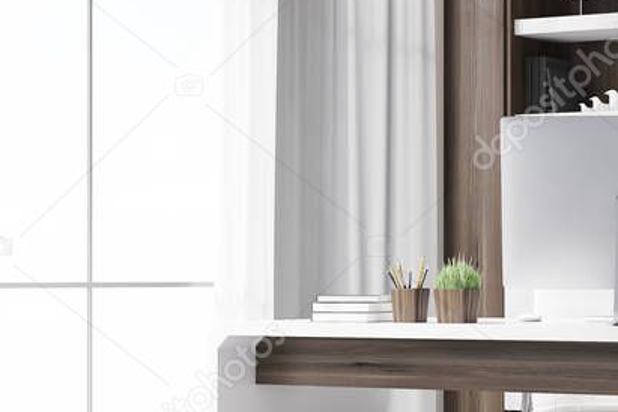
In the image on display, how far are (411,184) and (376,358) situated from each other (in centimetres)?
212

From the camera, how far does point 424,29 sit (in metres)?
6.90

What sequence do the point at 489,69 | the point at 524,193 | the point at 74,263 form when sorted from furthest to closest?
the point at 489,69 > the point at 74,263 > the point at 524,193

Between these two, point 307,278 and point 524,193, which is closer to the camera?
point 524,193

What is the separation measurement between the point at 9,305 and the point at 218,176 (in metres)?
0.80

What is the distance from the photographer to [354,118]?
21.3 ft

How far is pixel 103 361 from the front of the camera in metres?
6.15

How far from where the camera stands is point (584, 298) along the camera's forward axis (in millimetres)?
5949

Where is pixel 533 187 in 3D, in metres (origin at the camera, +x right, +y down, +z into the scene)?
(0.58, -0.05, 4.41)

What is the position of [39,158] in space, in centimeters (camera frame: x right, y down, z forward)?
(-87, -16, 571)

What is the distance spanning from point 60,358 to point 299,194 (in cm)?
102

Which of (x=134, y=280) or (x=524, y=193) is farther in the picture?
(x=134, y=280)

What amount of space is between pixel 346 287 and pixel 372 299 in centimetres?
155

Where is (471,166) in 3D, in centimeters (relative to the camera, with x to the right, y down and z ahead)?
(66, -16, 696)

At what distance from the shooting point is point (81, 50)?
5580mm

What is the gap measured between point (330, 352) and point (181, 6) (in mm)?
1687

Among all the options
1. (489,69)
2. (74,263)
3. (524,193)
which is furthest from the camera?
(489,69)

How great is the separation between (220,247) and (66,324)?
0.57 meters

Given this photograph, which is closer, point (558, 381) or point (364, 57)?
point (558, 381)

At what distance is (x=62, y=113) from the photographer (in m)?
5.89

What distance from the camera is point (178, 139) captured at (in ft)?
19.9

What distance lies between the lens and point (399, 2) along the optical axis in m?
6.77

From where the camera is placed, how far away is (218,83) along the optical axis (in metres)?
5.86
